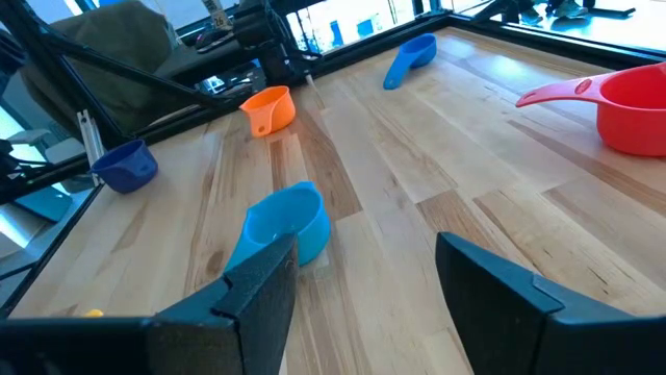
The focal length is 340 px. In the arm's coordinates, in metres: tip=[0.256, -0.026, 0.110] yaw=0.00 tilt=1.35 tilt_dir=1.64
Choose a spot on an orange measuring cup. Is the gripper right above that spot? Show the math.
Orange measuring cup: pixel (269, 108)
Spot straight below the gripper: below the picture
Offset right in the picture ≈ -0.141 m
Offset up in the picture ≈ 0.396 m
Picture right, in the arm's axes = (cos(yaw), sin(yaw)) = (cos(0.00), sin(0.00)) = (1.000, 0.000)
Picture up, in the arm's axes = (-sin(yaw), cos(yaw)) = (0.000, 1.000)
Move = offset right · picture right + offset up · picture up = -0.141 · (1.000, 0.000) + 0.396 · (0.000, 1.000) = (-0.141, 0.396) m
New position = tip + move = (0.256, -0.026) + (-0.141, 0.396) = (0.115, 0.370) m
Length of the move = √((-0.141)² + 0.396²) = 0.420 m
Lined up (within 0.02 m)? 0.420 ≥ 0.02, so no
